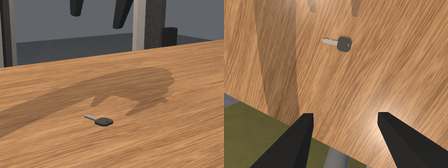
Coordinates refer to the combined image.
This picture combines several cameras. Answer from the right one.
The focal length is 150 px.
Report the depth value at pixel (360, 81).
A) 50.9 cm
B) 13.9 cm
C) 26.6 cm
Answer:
C)
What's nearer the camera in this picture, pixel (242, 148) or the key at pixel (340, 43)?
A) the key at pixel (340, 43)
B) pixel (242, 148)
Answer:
A)
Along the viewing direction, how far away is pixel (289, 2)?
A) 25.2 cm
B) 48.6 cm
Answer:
A)
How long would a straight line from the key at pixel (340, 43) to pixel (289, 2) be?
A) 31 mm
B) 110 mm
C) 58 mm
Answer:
B)
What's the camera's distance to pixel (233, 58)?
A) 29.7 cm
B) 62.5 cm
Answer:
A)
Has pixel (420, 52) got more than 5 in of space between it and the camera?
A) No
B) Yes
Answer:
B)
